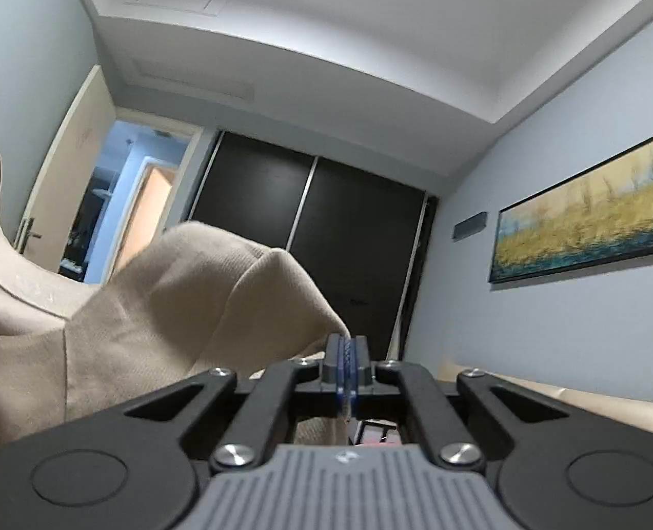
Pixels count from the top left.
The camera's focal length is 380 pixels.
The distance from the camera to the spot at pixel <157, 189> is 3.13 m.
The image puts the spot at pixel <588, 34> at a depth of 1.23 m.
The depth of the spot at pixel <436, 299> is 2.52 m.
